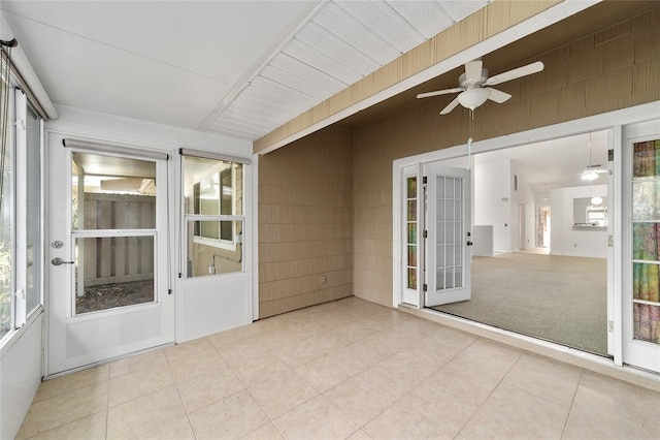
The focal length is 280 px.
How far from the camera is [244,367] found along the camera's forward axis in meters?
2.56

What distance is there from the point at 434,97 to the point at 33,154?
14.1 ft

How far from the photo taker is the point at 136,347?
2850 millimetres

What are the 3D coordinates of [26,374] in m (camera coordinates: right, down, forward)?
(-2.21, 1.12, 2.00)

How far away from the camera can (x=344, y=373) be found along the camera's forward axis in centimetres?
244

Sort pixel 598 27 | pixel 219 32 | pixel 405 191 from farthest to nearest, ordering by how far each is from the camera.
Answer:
pixel 405 191
pixel 598 27
pixel 219 32

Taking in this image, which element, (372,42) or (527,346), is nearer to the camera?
(372,42)

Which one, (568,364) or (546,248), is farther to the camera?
(546,248)

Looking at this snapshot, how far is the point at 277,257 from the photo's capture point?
396 centimetres

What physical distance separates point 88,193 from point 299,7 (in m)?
2.69

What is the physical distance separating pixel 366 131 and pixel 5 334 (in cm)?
460

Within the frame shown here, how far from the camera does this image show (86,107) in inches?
102

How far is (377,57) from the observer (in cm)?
182

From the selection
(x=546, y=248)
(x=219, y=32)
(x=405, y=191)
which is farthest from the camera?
(x=546, y=248)

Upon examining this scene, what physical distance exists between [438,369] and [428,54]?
8.28 ft

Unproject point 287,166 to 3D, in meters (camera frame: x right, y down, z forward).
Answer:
(-0.63, -0.78, 4.05)

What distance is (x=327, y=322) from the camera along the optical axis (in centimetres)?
364

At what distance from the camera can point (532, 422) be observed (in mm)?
1836

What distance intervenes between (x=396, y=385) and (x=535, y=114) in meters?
2.97

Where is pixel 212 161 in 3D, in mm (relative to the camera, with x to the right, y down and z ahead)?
(-1486, -740, 3492)

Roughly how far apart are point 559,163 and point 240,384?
11.3 meters

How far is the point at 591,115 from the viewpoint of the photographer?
2.50m

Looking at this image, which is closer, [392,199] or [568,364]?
[568,364]
